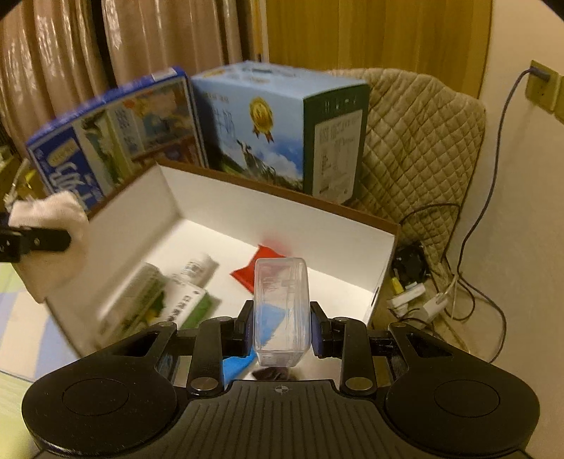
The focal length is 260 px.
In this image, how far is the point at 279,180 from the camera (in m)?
0.291

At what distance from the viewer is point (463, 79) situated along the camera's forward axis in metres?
0.323

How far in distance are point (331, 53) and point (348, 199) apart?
24.5 cm

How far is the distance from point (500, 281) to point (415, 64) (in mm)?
439

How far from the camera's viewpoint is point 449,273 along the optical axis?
568mm

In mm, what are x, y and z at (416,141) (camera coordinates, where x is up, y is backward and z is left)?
(184, -403, -240)

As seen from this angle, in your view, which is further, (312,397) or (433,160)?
(433,160)

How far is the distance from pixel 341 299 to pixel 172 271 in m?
0.198

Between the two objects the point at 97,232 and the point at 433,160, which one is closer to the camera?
the point at 97,232

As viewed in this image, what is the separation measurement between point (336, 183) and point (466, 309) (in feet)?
1.591

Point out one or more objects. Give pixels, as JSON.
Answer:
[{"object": "clear plastic case", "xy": [282, 311]}]

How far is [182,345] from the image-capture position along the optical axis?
83 mm

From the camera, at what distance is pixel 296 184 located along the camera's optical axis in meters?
0.272

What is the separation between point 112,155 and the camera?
0.928 ft

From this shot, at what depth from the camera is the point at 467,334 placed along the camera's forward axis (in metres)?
0.476

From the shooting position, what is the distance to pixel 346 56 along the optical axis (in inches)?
13.27

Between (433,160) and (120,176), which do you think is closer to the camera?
(120,176)

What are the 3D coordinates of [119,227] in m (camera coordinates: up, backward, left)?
(0.021, -0.273, 0.194)
